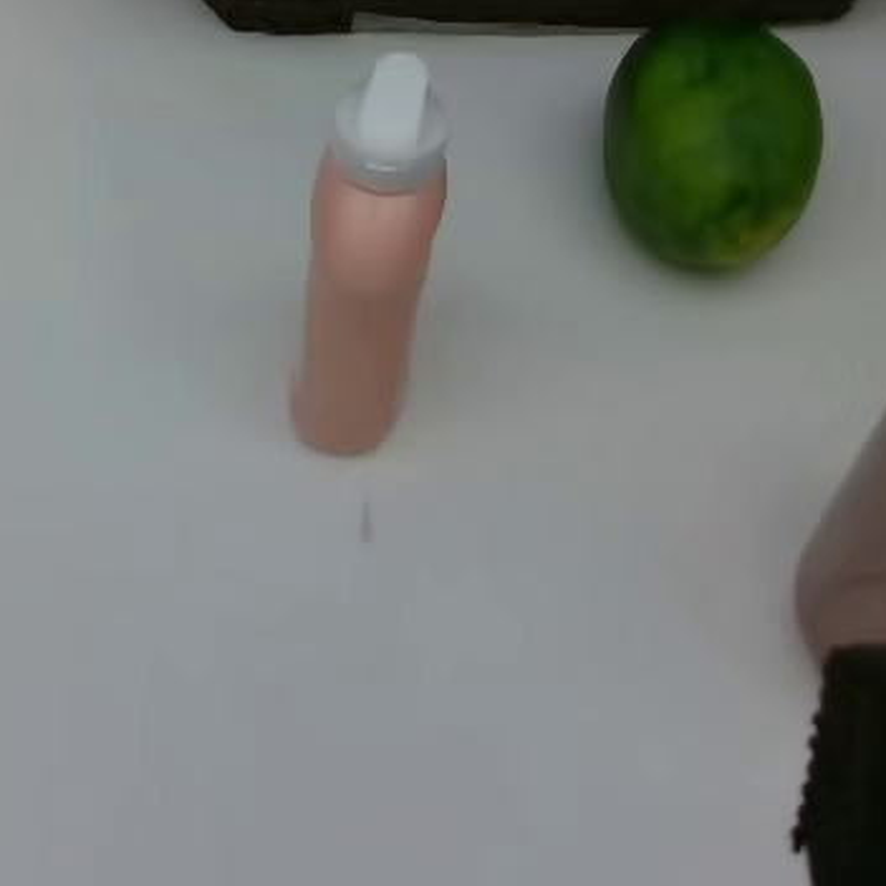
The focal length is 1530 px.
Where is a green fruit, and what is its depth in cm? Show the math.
Pixel: (713, 119)
Edges: (713, 23), (713, 268)
Apparent span = 268 - 23 = 245 px
Actual span ≈ 7.3 cm
Depth = focal length × actual span / apparent span = 1530 × 7.3 / 245 = 45.6 cm
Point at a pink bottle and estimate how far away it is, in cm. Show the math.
Pixel: (382, 175)
Edges: (315, 241), (428, 266)
Apparent span = √((428 - 315)² + (266 - 241)²) = 116 px
Actual span ≈ 2.9 cm
Depth = focal length × actual span / apparent span = 1530 × 2.9 / 116 = 38.2 cm
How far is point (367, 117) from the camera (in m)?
0.348
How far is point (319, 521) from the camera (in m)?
0.422
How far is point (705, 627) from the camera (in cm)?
41.0
